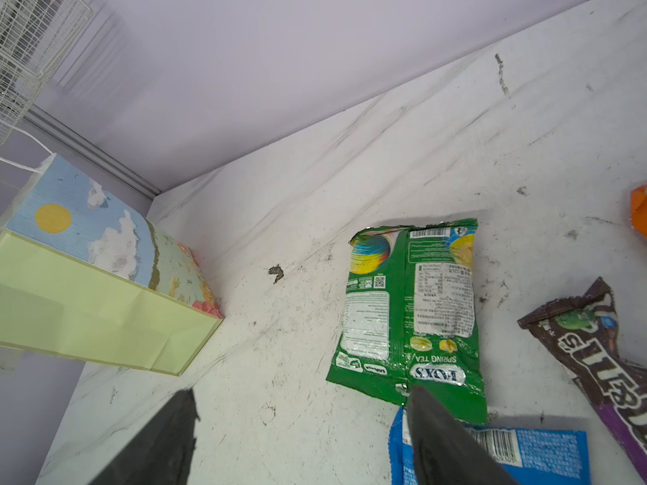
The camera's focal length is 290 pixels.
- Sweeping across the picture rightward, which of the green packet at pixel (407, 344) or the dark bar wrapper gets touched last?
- The dark bar wrapper.
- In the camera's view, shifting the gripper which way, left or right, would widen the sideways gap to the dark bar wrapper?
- Left.
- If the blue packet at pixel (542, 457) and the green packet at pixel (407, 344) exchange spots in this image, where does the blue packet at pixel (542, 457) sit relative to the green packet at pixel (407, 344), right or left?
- Left.
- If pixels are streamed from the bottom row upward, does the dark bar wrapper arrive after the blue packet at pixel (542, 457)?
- Yes.
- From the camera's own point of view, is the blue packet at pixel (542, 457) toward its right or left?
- Right.
